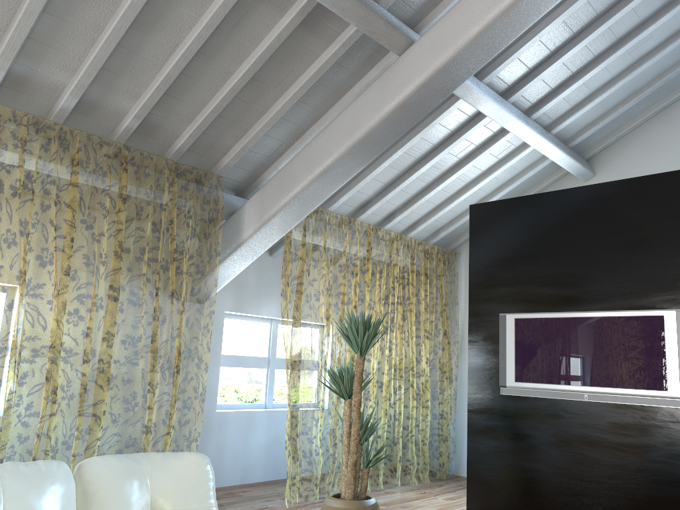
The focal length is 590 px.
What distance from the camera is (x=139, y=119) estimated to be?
401 centimetres

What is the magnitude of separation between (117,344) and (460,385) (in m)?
4.81

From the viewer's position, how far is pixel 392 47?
3.84m

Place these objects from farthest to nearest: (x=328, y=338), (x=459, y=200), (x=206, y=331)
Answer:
(x=328, y=338)
(x=206, y=331)
(x=459, y=200)

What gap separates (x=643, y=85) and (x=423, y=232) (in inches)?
103

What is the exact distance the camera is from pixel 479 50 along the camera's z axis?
3636 mm

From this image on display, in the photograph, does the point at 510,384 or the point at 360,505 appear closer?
the point at 360,505

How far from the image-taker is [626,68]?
5.18m

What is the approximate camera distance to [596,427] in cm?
417

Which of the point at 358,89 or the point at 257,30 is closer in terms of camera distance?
the point at 257,30

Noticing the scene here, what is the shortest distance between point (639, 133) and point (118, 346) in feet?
24.5

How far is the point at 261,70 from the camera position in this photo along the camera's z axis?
4.03 metres

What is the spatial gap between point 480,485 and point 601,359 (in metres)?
1.41

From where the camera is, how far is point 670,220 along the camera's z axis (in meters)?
4.08

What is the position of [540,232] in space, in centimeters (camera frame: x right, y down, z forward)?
(160, -18, 472)

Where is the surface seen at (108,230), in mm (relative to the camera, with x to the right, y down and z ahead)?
(-3697, -398, 9409)

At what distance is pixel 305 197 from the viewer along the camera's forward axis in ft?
14.6

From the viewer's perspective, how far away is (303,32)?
152 inches

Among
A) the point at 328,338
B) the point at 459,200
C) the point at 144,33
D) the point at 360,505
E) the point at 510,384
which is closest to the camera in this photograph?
the point at 144,33

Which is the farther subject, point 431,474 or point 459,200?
point 431,474

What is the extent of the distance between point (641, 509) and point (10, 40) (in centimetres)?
482

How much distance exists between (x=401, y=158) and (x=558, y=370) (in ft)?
7.46

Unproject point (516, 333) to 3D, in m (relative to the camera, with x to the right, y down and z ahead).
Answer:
(1.40, 0.62, 4.65)
